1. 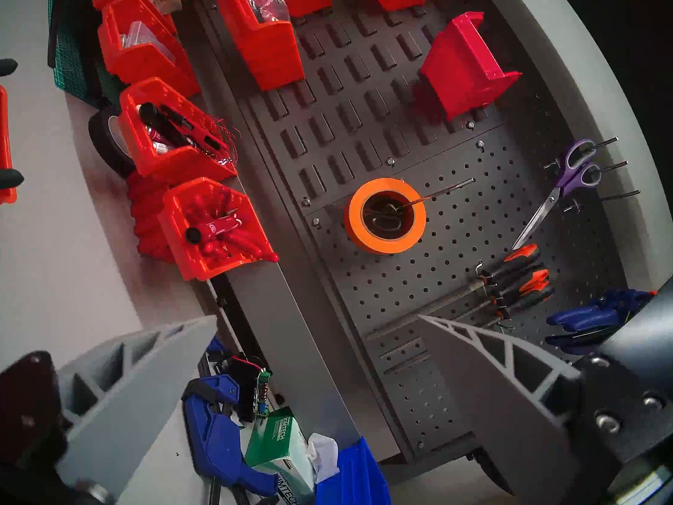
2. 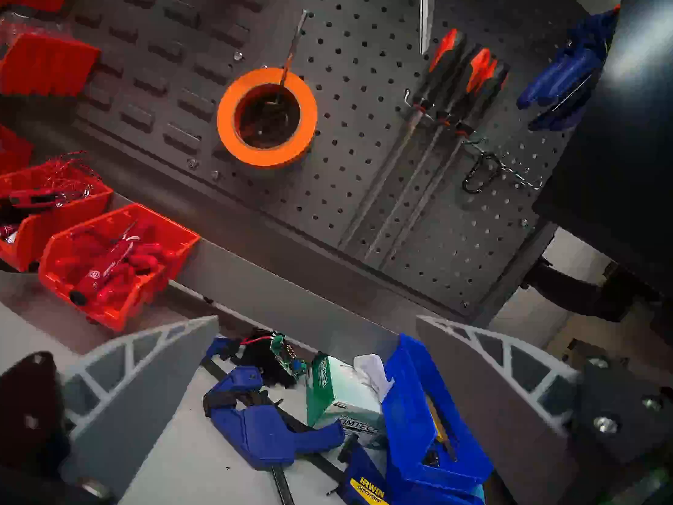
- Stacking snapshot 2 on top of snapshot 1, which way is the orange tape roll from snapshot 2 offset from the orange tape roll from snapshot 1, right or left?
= left
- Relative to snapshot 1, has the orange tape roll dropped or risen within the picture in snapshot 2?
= risen
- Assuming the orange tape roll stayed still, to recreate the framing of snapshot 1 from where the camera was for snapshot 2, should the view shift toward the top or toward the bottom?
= toward the top
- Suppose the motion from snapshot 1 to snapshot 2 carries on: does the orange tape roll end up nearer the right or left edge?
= left
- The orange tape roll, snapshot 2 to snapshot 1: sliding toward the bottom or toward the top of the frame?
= toward the bottom
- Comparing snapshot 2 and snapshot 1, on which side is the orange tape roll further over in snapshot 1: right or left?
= right
